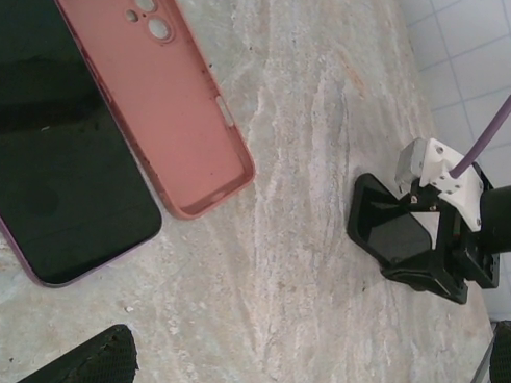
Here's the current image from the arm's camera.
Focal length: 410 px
**Question:** In the camera's view, shifting the gripper which way, left or right, would narrow the sideways gap to the phone at (62, 187)?
**Answer:** Left

**Question:** Would at least one of these be false in the camera view: 'the phone at (62, 187) is left of the gripper', 'the gripper is right of the phone at (62, 187)'?
**Answer:** No

